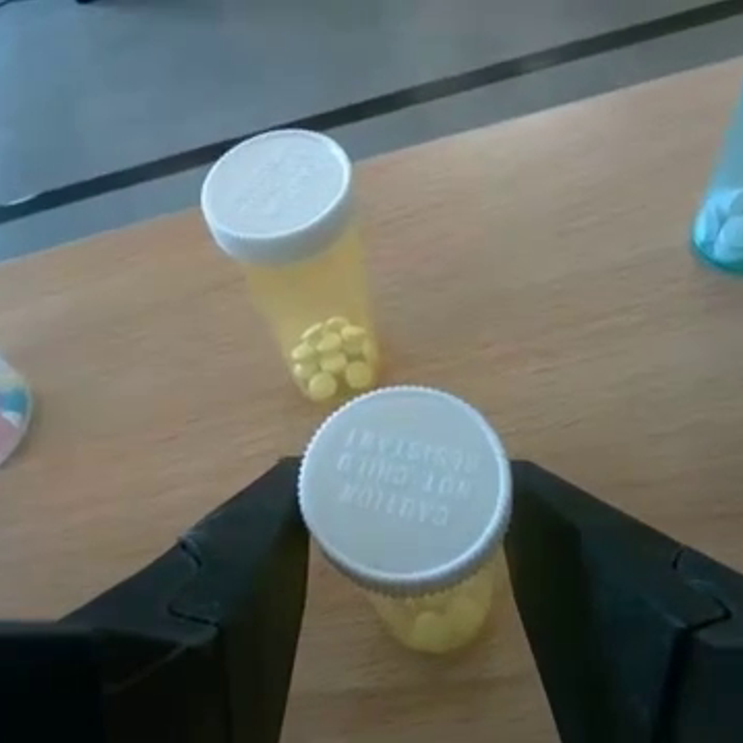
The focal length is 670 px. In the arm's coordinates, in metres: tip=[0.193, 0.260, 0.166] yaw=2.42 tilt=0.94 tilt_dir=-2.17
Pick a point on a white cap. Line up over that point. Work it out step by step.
White cap: pixel (404, 481)
Going straight down, the gripper lands at: (418, 492)
Gap right in the picture ≈ -0.001 m
Gap up in the picture ≈ -0.008 m
Picture right, in the arm's axes = (cos(yaw), sin(yaw)) = (cos(2.42), sin(2.42)) = (-0.751, 0.661)
Picture up, in the arm's axes = (-sin(yaw), cos(yaw)) = (-0.661, -0.751)
Move = gap right × picture right + gap up × picture up = -0.001 × (-0.751, 0.661) + (-0.008) × (-0.661, -0.751) = (0.006, 0.005) m
Goal = tip + move = (0.193, 0.260) + (0.006, 0.005) = (0.199, 0.265) m
Distance to move = √(0.006² + 0.005²) = 0.008 m
Lined up before moving (within 0.02 m)? 0.008 < 0.02, so yes
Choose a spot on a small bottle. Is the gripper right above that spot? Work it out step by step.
Small bottle: pixel (276, 195)
Going straight down, the gripper lands at: (418, 492)
Gap right in the picture ≈ -0.019 m
Gap up in the picture ≈ 0.043 m
Picture right, in the arm's axes = (cos(yaw), sin(yaw)) = (cos(2.42), sin(2.42)) = (-0.751, 0.661)
Picture up, in the arm's axes = (-sin(yaw), cos(yaw)) = (-0.661, -0.751)
Move = gap right × picture right + gap up × picture up = -0.019 × (-0.751, 0.661) + 0.043 × (-0.661, -0.751) = (-0.014, -0.045) m
Goal = tip + move = (0.193, 0.260) + (-0.014, -0.045) = (0.179, 0.215) m
Distance to move = √((-0.014)² + (-0.045)²) = 0.047 m
Lined up (within 0.02 m)? 0.047 ≥ 0.02, so no
